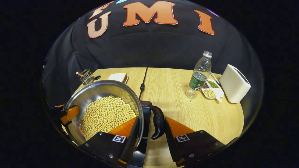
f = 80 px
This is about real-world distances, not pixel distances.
(1) Judging from the image, how far is point (191, 137) from point (93, 52)?
Solution: I get 93.8 centimetres.
(2) Say the depth of point (112, 132).
Solution: About 8.7 centimetres.
(3) Work out which of point (191, 137) and point (85, 67) is closer to the camera.
Solution: Point (191, 137) sits closer.
